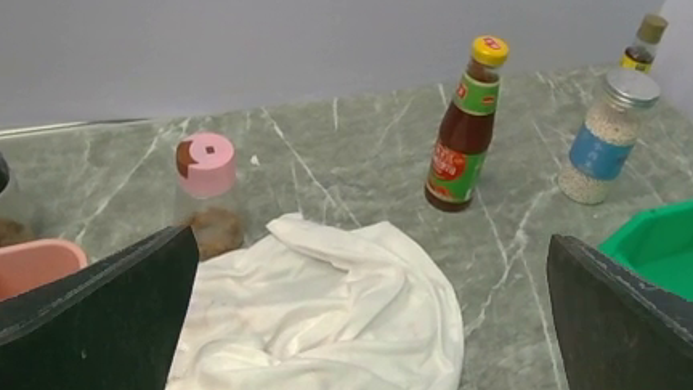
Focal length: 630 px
the white cloth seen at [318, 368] left/right from fingers ... Left by 5.4 centimetres.
left or right from the fingertips to the pink-capped bottle ... Left.
gripper advance needed to reach the pink-capped bottle ... 23.4 centimetres.
